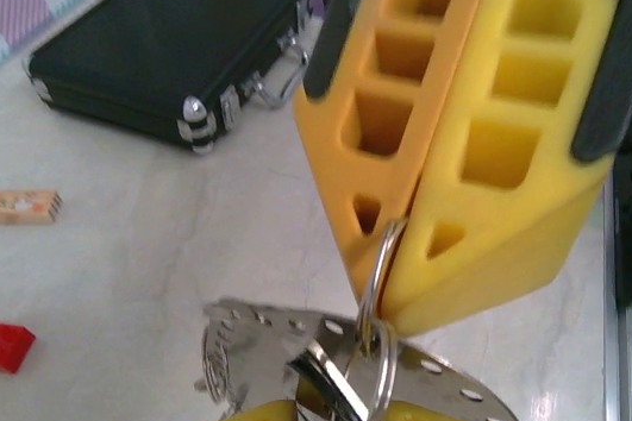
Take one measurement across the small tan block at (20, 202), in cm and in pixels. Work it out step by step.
Actual size ≈ 3.2 cm
Opposite edges: (20, 190), (20, 224)
Size in pixels = 224 - 190 = 34 px
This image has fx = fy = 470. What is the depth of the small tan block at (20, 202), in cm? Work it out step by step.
Depth = focal length · actual size / size in pixels = 470 · 3.2 / 34 = 44.2 cm
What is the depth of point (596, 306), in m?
0.398
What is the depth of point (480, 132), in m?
0.071
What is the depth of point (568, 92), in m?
0.067
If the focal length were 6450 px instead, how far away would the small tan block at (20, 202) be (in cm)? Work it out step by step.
Depth = focal length · actual size / size in pixels = 6450 · 3.2 / 34 = 607.1 cm
